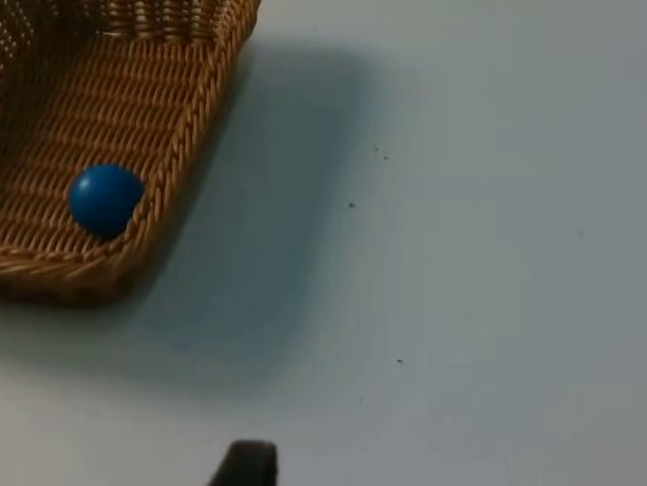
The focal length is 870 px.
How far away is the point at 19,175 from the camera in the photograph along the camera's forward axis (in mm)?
551

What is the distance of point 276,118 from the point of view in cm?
59.0

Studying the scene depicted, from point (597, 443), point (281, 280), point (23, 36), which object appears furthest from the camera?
point (23, 36)

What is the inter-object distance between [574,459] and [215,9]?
379mm

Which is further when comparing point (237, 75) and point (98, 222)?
point (237, 75)

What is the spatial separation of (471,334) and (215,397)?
13.6 cm

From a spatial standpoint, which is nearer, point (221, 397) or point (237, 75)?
point (221, 397)

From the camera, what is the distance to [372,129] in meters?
0.58

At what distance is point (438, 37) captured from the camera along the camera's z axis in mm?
653

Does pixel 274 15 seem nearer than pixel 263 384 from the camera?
No

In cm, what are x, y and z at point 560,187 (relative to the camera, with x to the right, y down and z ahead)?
(14.4, -3.4, 53.6)

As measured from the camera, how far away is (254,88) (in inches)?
24.21

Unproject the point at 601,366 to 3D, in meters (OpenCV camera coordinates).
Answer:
(0.139, 0.062, 0.439)

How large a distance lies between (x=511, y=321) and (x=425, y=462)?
99mm

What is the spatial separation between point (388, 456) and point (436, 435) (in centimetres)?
2.6

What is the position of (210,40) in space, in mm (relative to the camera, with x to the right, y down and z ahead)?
(-80, -143, 622)

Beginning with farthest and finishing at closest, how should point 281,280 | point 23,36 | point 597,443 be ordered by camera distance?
point 23,36
point 281,280
point 597,443

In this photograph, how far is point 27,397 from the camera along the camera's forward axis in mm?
440

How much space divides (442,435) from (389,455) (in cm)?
2.8

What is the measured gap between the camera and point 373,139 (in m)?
0.57

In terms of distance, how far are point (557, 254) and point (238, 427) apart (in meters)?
0.21

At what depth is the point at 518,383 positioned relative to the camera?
1.417 feet

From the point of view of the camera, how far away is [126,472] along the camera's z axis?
0.40 meters
